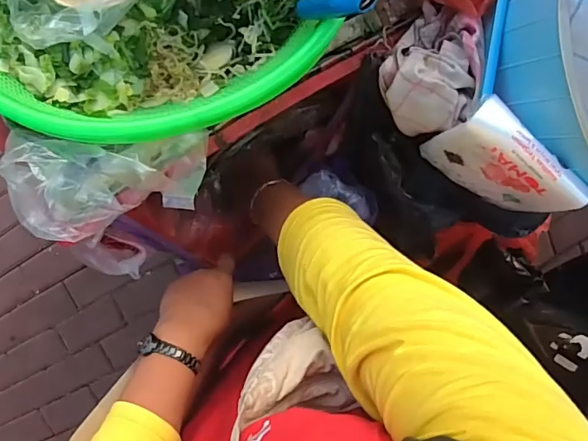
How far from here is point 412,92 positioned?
46.2cm

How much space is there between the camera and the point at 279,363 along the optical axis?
15.52 inches

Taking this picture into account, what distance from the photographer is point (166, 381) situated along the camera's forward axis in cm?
44.6

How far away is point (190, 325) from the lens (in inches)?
19.25

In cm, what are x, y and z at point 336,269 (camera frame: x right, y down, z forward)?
(3.5, 3.9, 41.5)

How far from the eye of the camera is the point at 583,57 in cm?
32.6

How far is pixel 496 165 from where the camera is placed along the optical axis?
430 mm

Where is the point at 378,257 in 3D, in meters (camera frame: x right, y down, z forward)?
(0.067, 0.029, 0.402)

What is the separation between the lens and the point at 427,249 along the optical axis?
2.798 feet

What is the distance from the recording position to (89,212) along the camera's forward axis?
1.316 ft

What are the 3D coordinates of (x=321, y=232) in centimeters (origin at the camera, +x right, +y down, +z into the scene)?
(2.4, 1.1, 45.6)

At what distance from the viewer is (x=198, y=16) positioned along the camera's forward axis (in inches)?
17.79
